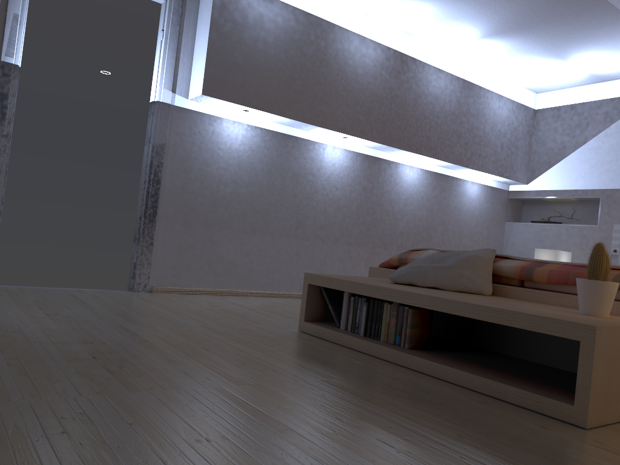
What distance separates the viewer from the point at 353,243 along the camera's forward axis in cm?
475

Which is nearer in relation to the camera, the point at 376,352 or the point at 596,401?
the point at 596,401

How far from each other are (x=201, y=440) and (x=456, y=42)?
4.45 m

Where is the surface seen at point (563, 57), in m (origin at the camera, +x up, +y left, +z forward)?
(1.57, -2.28, 4.82)

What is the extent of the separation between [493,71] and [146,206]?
3698 millimetres

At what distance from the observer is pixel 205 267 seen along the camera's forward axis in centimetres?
393

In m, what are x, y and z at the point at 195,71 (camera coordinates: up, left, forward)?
(1.12, 0.79, 3.74)

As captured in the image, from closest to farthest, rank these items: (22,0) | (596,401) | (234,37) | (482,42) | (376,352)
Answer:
(596,401) < (376,352) < (22,0) < (234,37) < (482,42)

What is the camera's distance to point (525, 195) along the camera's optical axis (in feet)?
19.3

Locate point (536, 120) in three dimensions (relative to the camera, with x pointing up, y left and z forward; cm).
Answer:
(123, -248, 588)

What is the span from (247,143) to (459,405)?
285 centimetres

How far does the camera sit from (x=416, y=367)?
2117 mm

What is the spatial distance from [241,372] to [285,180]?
2649 millimetres

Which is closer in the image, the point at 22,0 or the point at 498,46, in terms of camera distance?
the point at 22,0

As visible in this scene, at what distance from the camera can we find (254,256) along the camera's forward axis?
13.7 feet

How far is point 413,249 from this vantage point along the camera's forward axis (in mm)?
3319

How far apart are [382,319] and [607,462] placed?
1.19 meters

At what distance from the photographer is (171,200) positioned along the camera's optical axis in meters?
3.75

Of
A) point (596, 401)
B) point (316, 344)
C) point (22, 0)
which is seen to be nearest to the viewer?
point (596, 401)

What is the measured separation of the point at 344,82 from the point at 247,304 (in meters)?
1.95

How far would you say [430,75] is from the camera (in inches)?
193

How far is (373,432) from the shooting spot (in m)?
1.34
